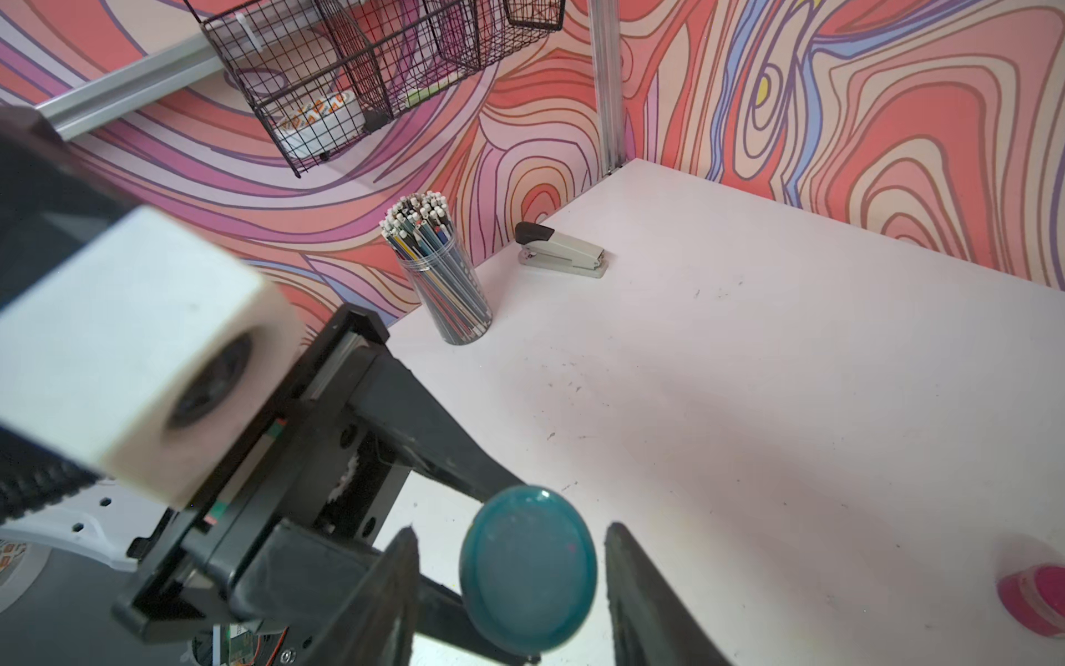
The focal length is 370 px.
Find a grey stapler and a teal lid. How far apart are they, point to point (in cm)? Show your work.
Grey stapler: at (552, 251), depth ≈ 57.1 cm
Teal lid: at (527, 560), depth ≈ 8.8 cm
Offset in the image plane ≈ 17.5 cm
Depth offset = 57.1 - 8.8 = 48.3 cm
Distance = sqrt(offset in the image plane^2 + depth offset^2) = sqrt(17.5^2 + 48.3^2) = 51.4 cm
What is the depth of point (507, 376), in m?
0.486
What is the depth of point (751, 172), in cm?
56.5
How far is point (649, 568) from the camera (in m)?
0.078
